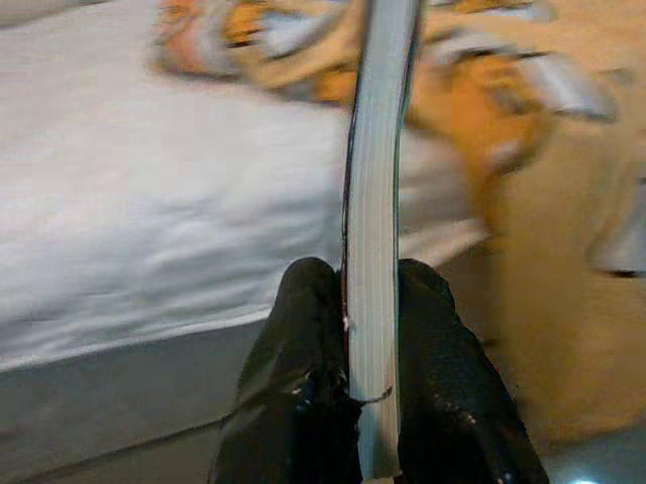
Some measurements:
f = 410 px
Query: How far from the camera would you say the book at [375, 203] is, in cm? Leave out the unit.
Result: 7.3
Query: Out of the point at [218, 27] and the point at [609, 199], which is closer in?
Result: point at [609, 199]
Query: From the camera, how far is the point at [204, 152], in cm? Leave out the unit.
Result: 44.7
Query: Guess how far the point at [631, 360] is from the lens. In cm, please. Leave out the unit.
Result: 37.0
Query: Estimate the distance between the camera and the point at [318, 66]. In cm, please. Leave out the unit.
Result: 45.7
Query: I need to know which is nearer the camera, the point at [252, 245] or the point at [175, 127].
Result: point at [252, 245]
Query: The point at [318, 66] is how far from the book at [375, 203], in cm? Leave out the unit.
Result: 42.8
